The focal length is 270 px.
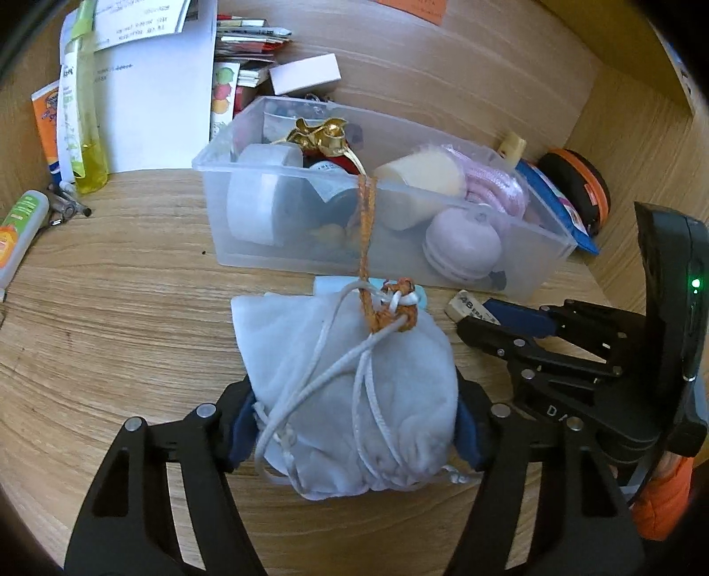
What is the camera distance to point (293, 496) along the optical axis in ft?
0.301

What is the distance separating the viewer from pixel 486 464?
0.188ft

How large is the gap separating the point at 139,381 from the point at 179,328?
39mm

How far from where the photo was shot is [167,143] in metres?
0.196

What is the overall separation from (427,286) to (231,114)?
239mm

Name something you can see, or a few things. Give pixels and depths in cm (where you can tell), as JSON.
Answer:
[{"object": "white drawstring pouch", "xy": [350, 386], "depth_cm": 8.3}, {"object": "clear plastic bin", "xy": [376, 257]}, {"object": "yellow bottle", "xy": [84, 133]}]

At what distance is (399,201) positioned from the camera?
0.428 ft

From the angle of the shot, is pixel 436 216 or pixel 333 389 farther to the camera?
pixel 436 216

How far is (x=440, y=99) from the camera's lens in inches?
12.14

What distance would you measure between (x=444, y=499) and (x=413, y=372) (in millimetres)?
83

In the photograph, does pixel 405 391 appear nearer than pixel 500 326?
Yes

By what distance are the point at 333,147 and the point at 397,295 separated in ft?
0.423

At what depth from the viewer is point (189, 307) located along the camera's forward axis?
0.137 metres

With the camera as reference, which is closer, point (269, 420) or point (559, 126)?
point (269, 420)

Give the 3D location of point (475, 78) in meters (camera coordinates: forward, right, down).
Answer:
(0.279, 0.172, -0.301)

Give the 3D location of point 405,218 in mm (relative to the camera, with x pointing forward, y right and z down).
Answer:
(141, 26, -37)

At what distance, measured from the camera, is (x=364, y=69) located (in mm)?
270

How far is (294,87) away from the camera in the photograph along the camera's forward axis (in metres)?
0.222
